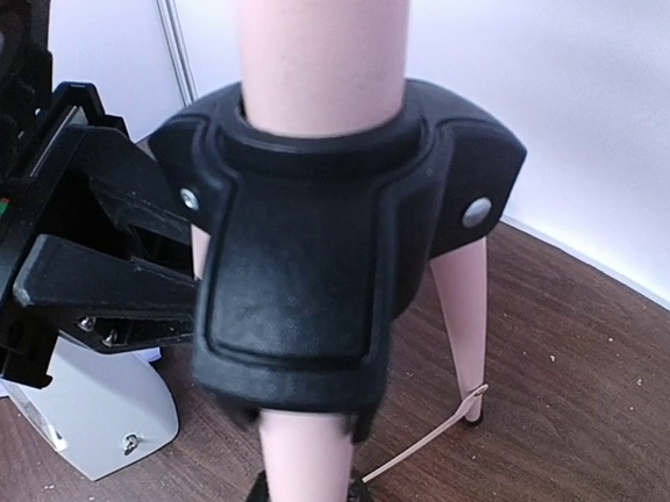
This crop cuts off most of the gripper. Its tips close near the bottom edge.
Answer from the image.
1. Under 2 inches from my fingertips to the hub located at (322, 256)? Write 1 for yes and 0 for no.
0
